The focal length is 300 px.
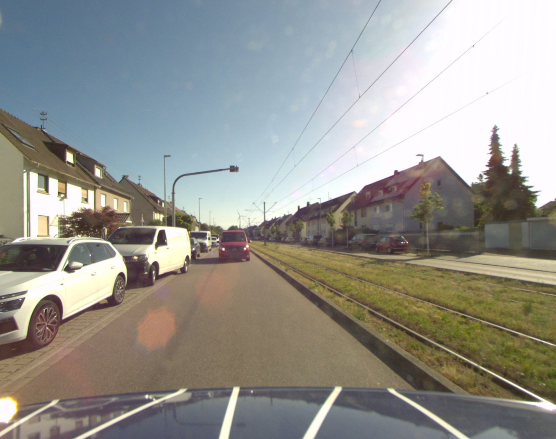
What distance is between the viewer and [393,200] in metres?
46.0

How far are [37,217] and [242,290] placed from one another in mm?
16153

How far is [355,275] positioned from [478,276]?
4.88 m

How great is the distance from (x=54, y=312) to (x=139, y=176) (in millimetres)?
55307

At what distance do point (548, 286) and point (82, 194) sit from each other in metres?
27.3

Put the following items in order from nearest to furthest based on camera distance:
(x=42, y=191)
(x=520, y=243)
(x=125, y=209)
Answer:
(x=42, y=191)
(x=520, y=243)
(x=125, y=209)

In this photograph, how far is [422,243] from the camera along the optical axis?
96.3 ft

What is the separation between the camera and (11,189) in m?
15.3

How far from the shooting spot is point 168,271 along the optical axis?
33.6ft

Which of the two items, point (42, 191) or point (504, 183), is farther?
point (504, 183)

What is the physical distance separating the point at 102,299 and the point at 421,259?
68.8 ft

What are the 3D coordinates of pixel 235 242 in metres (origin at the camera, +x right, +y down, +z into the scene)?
(-2.74, 1.41, 18.14)

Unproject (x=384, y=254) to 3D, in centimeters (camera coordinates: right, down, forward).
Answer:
(874, 311, 2719)

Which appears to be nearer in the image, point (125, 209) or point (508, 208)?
point (125, 209)

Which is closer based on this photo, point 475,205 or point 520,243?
point 520,243

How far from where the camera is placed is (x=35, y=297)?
3.67 m

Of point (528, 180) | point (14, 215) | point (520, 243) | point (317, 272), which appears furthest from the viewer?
point (528, 180)

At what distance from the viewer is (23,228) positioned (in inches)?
604

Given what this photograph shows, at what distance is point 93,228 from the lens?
1643 cm

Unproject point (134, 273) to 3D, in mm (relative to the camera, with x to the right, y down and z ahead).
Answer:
(-4225, 1575, 8176)

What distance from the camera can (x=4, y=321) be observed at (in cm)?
321

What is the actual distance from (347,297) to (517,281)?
7.78 m

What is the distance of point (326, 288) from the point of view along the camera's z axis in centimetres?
967
